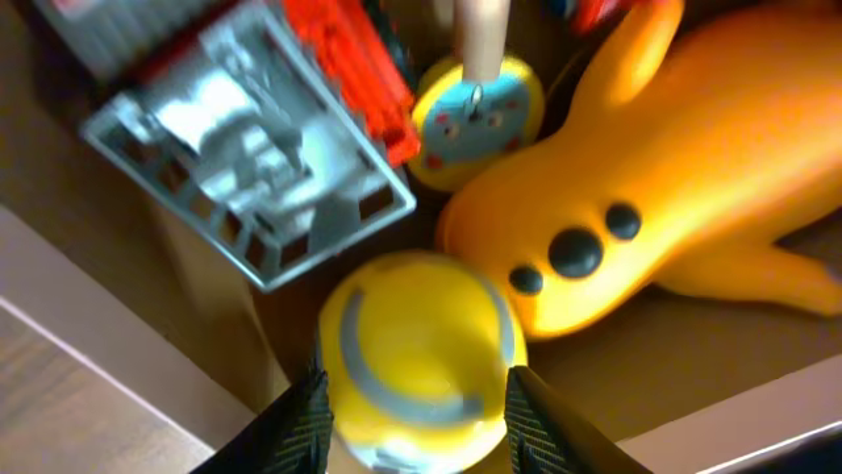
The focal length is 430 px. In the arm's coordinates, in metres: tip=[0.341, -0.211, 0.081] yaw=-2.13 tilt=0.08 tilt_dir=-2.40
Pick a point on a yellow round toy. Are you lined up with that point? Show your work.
Yellow round toy: pixel (419, 329)
Where the gripper would land: (418, 389)
Gap right in the image ≈ 0.001 m
Gap up in the image ≈ 0.012 m
Image right, in the arm's axes = (cos(yaw), sin(yaw)) = (cos(-2.13), sin(-2.13)) = (-0.531, -0.848)
Image up, in the arm's axes = (-sin(yaw), cos(yaw)) = (0.848, -0.531)
Move = gap right × image right + gap up × image up = 0.001 × (-0.531, -0.848) + 0.012 × (0.848, -0.531) = (0.010, -0.007) m
Goal = tip + move = (0.341, -0.211) + (0.010, -0.007) = (0.351, -0.218) m
Length of the move = √(0.010² + (-0.007)²) = 0.012 m
Lined up (within 0.02 m)? 0.012 < 0.02, so yes
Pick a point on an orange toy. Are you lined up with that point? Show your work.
Orange toy: pixel (686, 170)
Where the gripper would land: (418, 389)
Gap right in the image ≈ 0.070 m
Gap up in the image ≈ 0.039 m
Image right, in the arm's axes = (cos(yaw), sin(yaw)) = (cos(-2.13), sin(-2.13)) = (-0.531, -0.848)
Image up, in the arm's axes = (-sin(yaw), cos(yaw)) = (0.848, -0.531)
Move = gap right × image right + gap up × image up = 0.070 × (-0.531, -0.848) + 0.039 × (0.848, -0.531) = (-0.004, -0.080) m
Goal = tip + move = (0.341, -0.211) + (-0.004, -0.080) = (0.337, -0.291) m
Length of the move = √((-0.004)² + (-0.080)²) = 0.080 m
Lined up (within 0.02 m)? 0.080 ≥ 0.02, so no
